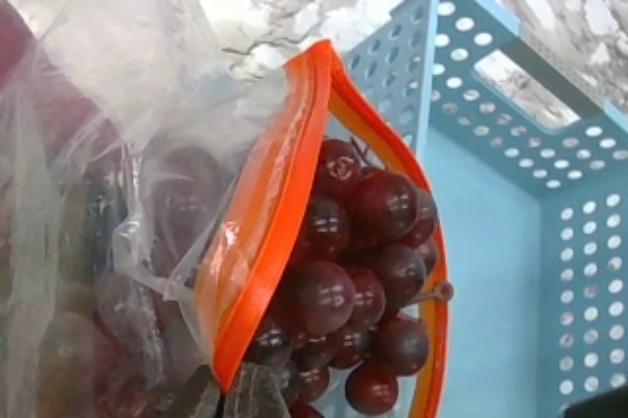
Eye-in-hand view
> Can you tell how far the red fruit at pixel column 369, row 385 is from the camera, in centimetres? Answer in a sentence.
The red fruit at pixel column 369, row 385 is at a depth of 22.7 cm.
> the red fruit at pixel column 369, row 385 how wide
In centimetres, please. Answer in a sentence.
The width of the red fruit at pixel column 369, row 385 is 1.5 cm.
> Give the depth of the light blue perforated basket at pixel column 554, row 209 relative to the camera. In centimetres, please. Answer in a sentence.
The z-distance from the camera to the light blue perforated basket at pixel column 554, row 209 is 50.7 cm.
